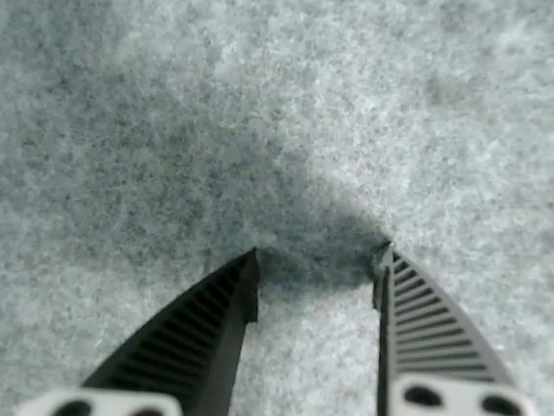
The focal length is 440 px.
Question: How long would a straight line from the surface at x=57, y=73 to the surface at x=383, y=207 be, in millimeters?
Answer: 94 mm

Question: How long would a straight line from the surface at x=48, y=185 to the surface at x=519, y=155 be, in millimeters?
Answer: 127 mm

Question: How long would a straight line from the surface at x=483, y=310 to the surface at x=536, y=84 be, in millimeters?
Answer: 60 mm

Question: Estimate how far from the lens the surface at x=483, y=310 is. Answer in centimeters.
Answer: Approximately 12.0 cm.

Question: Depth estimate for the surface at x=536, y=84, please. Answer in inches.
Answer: Its depth is about 4.2 in.

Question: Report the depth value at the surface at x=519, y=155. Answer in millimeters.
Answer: That's 110 mm.

